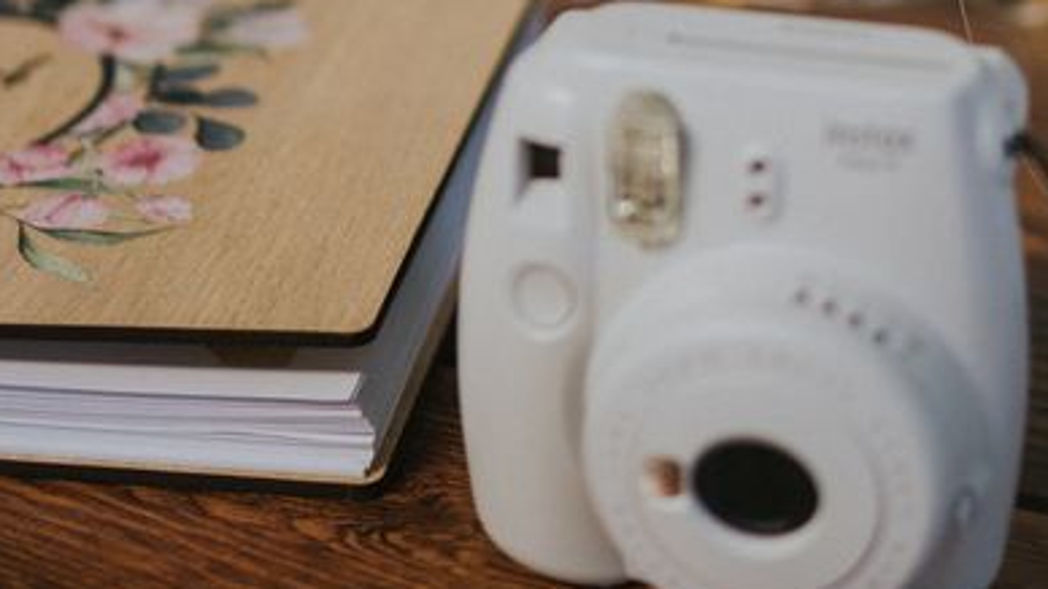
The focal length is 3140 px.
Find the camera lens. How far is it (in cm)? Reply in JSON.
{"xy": [754, 487], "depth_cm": 60.3}
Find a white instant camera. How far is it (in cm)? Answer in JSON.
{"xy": [752, 312], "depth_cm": 59.4}
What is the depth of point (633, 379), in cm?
59.8
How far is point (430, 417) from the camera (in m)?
0.682
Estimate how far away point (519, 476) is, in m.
0.627
